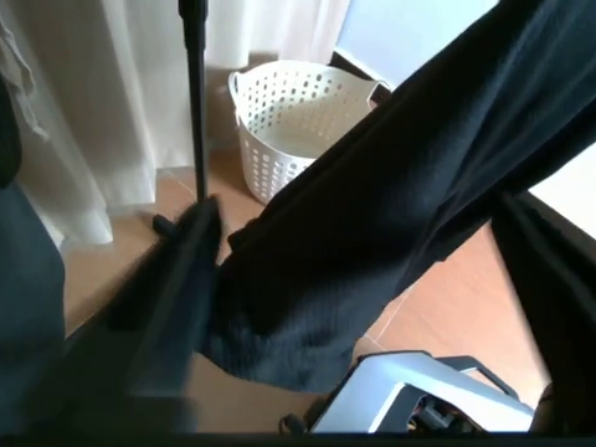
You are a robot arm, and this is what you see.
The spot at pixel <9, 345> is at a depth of 11.4 inches.
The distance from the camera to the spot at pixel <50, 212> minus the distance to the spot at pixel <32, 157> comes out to 7.3 inches.
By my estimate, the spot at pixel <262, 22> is 44.6 inches from the camera.
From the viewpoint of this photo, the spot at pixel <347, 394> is 31.3 inches away.
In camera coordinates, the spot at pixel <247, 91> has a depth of 45.4 inches.
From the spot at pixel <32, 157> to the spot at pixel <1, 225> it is 23.5 inches.
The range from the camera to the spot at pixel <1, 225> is 11.4 inches.
